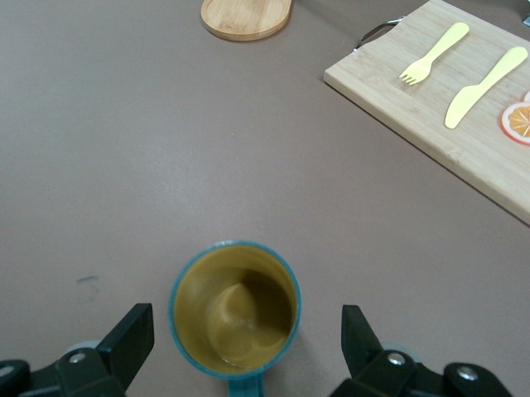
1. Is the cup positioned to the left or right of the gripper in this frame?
left
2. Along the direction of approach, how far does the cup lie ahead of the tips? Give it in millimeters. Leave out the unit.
125
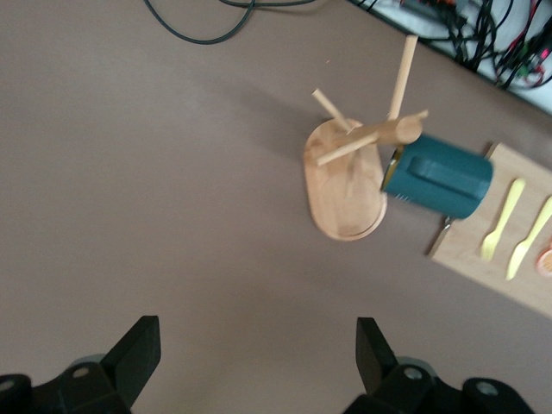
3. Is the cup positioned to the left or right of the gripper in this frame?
right
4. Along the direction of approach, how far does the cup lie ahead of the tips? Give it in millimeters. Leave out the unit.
195
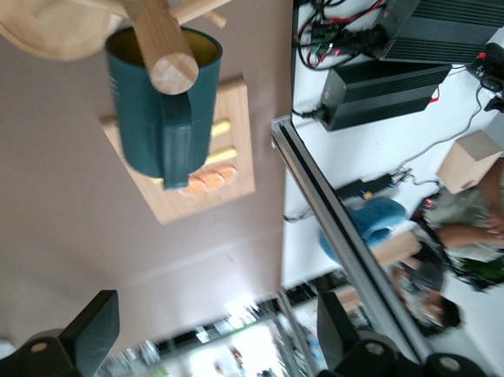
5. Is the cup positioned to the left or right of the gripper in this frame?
left
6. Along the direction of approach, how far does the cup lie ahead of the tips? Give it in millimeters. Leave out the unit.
29
